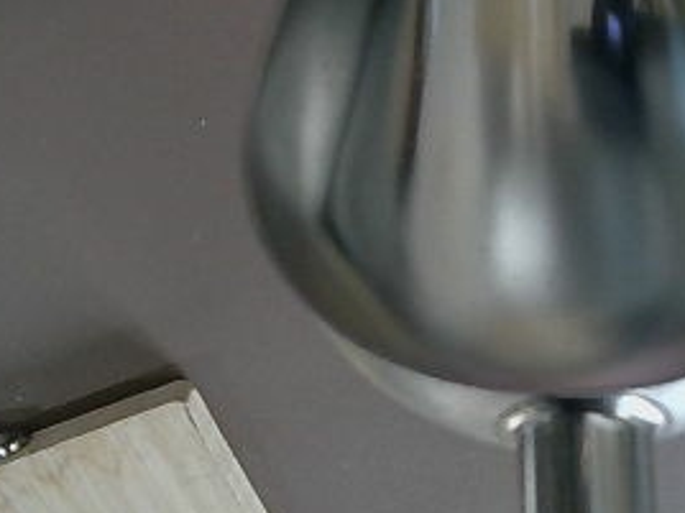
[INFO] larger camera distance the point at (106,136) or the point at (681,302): The point at (106,136).
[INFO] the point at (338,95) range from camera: 15.0 cm.
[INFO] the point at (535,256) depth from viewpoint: 13.4 cm.
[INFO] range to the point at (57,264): 40.3 cm.
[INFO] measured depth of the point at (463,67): 14.5 cm.
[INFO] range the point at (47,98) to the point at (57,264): 5.5 cm.
